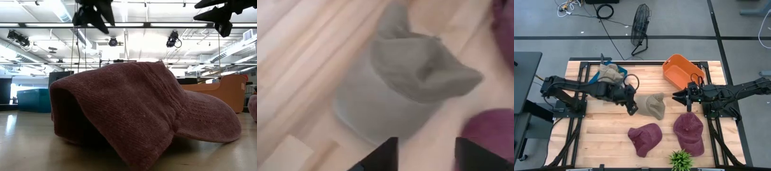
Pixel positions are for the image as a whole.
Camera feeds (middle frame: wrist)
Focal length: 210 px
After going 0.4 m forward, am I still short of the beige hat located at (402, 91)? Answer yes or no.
No

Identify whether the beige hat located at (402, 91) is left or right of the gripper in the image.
left

